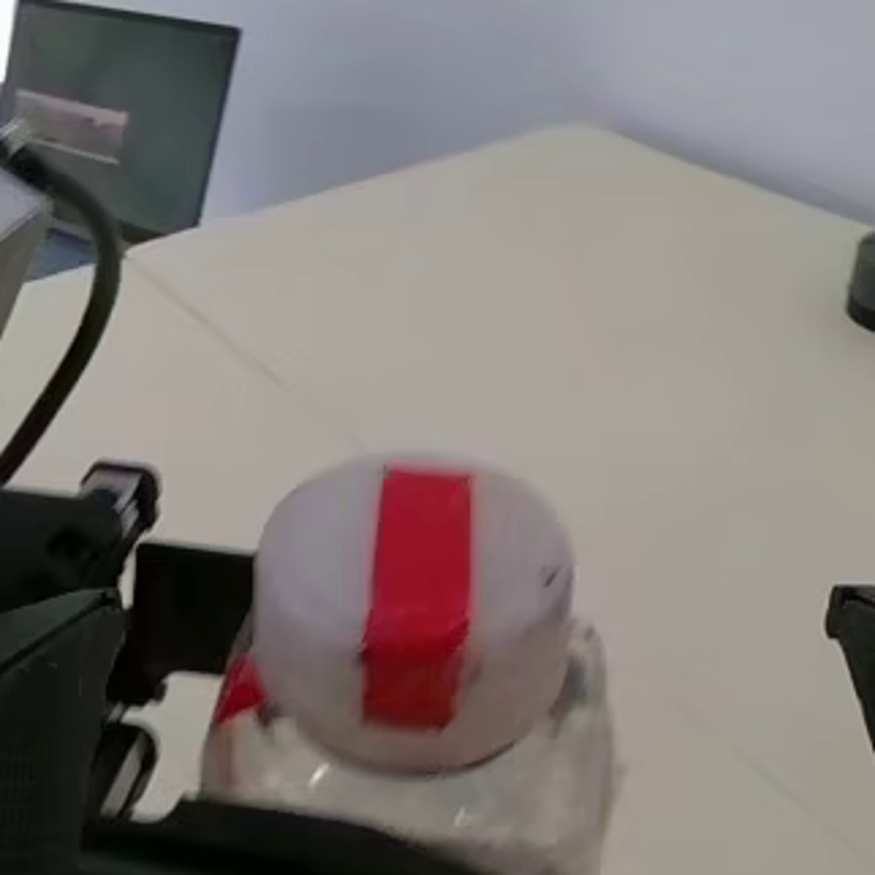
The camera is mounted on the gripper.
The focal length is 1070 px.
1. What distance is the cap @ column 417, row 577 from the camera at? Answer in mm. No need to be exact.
Roughly 115 millimetres from the viewpoint.
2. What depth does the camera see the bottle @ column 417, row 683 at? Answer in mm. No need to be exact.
That's 112 millimetres.
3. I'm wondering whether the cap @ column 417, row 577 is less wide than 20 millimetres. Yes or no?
no
